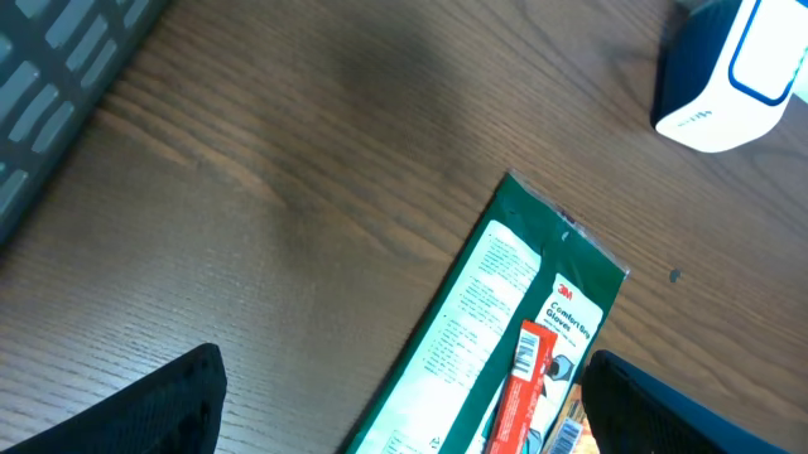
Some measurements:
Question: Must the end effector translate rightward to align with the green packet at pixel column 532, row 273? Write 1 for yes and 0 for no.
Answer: 1

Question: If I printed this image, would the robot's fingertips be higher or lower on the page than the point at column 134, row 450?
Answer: higher

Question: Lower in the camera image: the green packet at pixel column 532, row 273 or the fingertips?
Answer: the fingertips

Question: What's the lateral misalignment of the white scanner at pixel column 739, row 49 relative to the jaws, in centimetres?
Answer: right by 27.2 centimetres

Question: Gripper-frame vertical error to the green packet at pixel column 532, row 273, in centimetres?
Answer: down by 9.5 centimetres

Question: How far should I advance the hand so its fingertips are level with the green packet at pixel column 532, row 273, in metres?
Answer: 0.194 metres

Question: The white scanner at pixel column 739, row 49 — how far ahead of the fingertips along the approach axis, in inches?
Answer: 11.5 inches

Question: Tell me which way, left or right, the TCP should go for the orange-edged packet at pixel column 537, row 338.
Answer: right

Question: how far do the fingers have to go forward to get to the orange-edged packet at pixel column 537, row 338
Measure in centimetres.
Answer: 16.5 centimetres

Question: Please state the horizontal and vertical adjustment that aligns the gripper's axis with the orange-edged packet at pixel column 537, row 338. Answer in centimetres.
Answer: right by 9.7 centimetres; down by 13.4 centimetres

